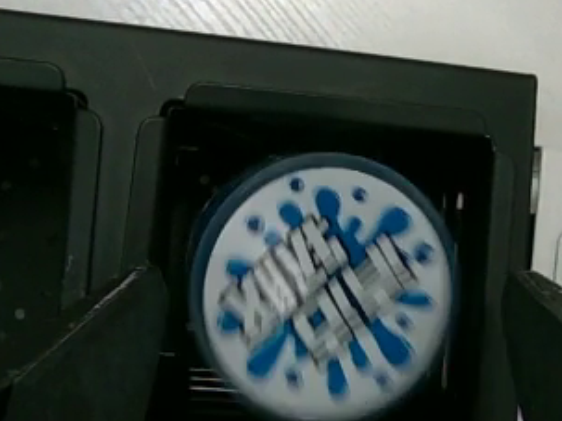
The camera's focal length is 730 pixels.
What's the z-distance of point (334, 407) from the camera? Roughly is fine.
Roughly 15 centimetres from the viewpoint.
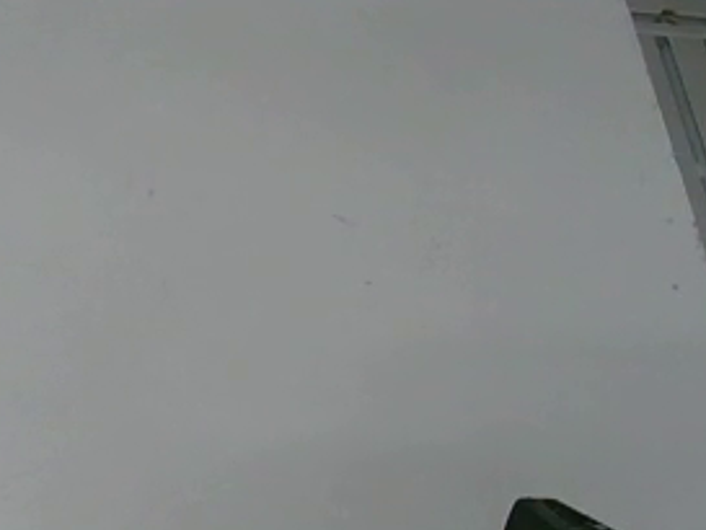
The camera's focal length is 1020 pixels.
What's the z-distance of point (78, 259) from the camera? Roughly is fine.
Roughly 44 centimetres from the viewpoint.
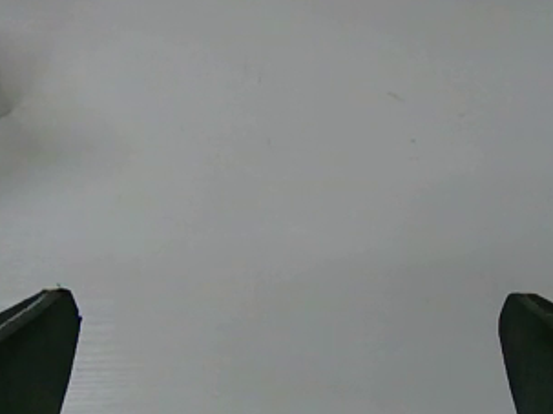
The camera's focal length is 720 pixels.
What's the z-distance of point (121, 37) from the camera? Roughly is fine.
Roughly 48 centimetres from the viewpoint.
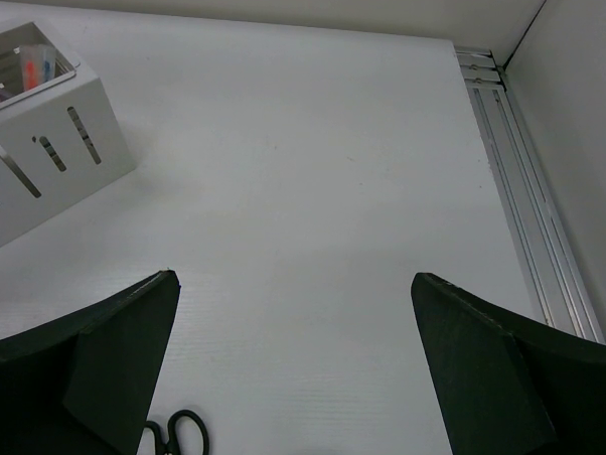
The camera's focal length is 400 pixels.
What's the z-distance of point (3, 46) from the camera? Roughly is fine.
Roughly 33 centimetres from the viewpoint.
